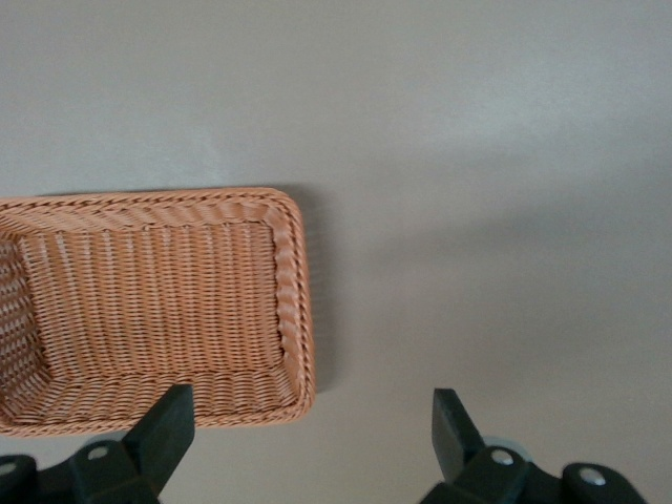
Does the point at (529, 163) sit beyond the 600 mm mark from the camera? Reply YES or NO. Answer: NO
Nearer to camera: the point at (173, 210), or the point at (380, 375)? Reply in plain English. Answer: The point at (173, 210).
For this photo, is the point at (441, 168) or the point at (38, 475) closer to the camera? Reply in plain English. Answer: Closer: the point at (38, 475)
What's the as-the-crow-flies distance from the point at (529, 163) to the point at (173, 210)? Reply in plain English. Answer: Around 382 mm, point to point.
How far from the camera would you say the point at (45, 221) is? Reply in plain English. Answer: 408 mm from the camera.
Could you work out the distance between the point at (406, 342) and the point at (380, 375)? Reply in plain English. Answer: Straight line: 51 mm.
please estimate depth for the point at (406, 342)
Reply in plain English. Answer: Its depth is about 481 mm.
